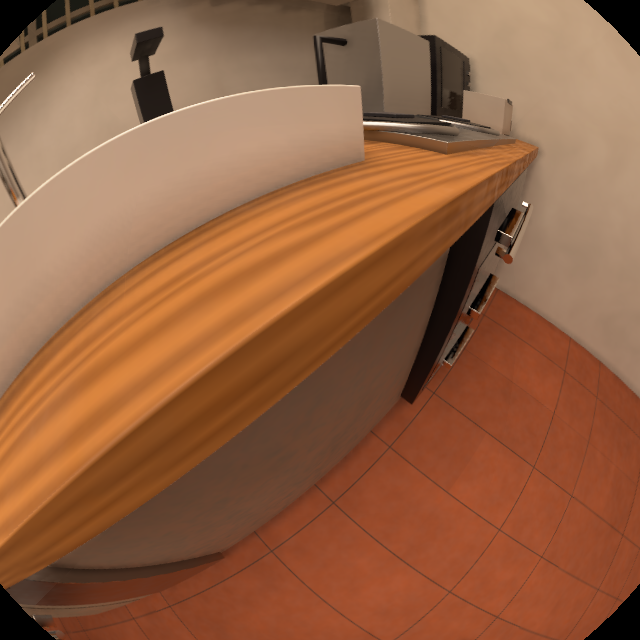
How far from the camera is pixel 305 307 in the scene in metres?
0.092

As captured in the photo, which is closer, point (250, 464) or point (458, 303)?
point (250, 464)

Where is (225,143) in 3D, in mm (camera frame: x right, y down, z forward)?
(-61, -113, 124)

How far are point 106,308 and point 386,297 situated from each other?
0.160 meters

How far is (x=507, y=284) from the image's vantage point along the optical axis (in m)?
1.234

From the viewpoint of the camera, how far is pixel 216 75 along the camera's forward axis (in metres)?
0.567

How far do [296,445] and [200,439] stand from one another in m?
0.339

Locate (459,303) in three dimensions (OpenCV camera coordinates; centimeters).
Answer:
(29.5, -3.5, 47.2)

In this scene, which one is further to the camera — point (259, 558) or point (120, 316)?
point (259, 558)

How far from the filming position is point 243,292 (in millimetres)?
94

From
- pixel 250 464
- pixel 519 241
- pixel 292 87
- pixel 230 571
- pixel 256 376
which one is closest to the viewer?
pixel 256 376

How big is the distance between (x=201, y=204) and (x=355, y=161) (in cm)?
15.3

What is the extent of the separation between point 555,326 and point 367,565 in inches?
62.96

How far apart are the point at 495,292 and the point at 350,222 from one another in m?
1.594

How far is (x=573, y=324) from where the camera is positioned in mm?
939

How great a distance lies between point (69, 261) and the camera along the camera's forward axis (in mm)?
90

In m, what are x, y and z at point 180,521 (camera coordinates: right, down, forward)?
(-0.217, 0.313, 0.255)

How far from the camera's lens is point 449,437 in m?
0.819

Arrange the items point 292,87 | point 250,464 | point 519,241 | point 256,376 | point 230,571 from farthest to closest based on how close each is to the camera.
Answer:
point 230,571 > point 519,241 > point 250,464 > point 292,87 > point 256,376

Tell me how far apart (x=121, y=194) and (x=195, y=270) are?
0.235 ft

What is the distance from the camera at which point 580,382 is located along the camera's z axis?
798mm

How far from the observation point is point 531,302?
1144mm
